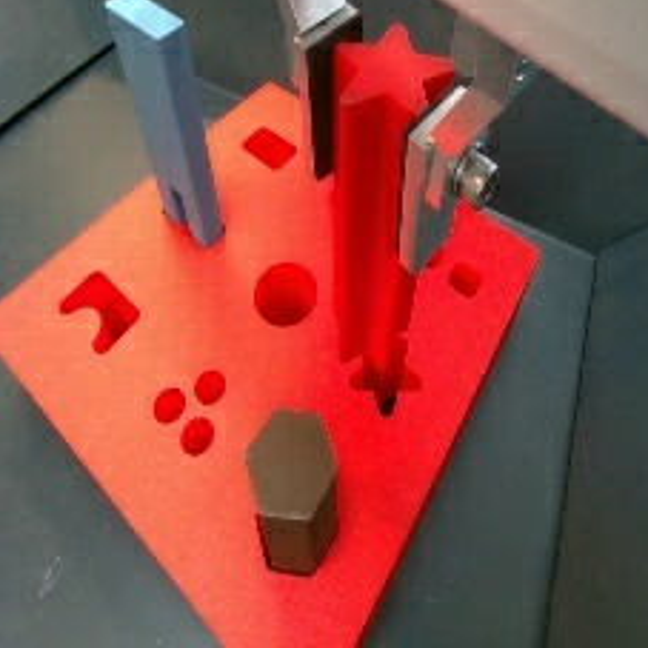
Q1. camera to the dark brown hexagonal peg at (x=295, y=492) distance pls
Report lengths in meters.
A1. 0.150 meters

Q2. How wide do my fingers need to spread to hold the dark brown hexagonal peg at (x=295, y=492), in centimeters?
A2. 2.7 centimeters

